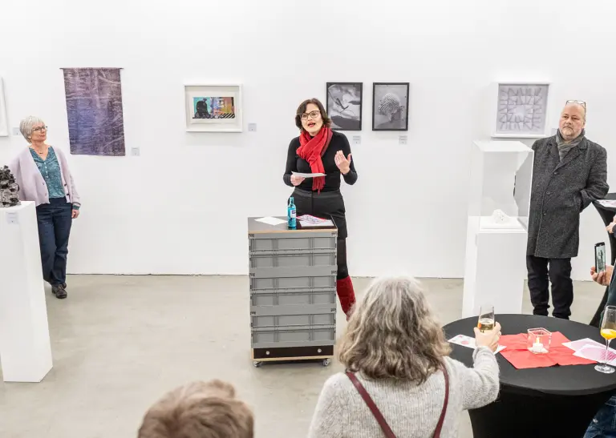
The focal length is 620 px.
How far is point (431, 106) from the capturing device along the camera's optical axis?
6355 mm

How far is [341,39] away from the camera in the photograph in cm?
625

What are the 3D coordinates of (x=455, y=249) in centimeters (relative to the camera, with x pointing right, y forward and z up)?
(158, 668, -33)

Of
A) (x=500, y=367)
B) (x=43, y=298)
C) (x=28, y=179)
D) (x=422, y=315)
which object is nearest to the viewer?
(x=422, y=315)

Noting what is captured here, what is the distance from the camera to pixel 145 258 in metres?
6.88

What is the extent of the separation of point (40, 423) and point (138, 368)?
2.87ft

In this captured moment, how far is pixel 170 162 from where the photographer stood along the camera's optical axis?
21.7ft

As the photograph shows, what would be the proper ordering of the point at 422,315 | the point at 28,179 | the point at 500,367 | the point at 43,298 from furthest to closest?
the point at 28,179 → the point at 43,298 → the point at 500,367 → the point at 422,315

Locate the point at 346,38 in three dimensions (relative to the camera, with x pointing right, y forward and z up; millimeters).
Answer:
(383, 6242, 1816)

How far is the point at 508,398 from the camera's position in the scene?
114 inches

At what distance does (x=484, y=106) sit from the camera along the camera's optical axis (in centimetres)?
632

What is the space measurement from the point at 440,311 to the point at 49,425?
347cm

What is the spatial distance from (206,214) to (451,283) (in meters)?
2.74

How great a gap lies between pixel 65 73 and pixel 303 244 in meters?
3.62

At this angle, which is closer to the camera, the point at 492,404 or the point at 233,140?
the point at 492,404

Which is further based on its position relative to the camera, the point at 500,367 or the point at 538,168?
the point at 538,168

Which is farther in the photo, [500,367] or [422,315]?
[500,367]

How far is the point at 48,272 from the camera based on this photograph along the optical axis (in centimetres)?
622

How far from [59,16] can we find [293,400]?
462cm

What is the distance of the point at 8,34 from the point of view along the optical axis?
640 centimetres

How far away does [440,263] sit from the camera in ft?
22.1

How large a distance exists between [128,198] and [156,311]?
4.90ft

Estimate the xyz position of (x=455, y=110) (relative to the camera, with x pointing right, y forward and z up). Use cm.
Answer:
(151, 635, 112)
